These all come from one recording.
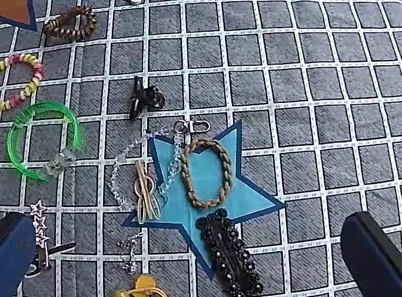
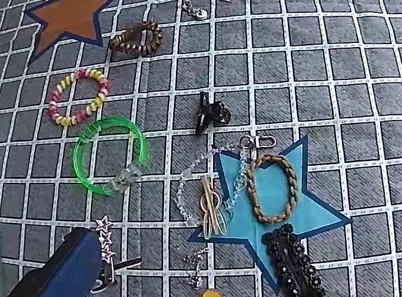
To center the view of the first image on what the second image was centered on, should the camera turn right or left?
left
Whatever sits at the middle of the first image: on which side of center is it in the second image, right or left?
right
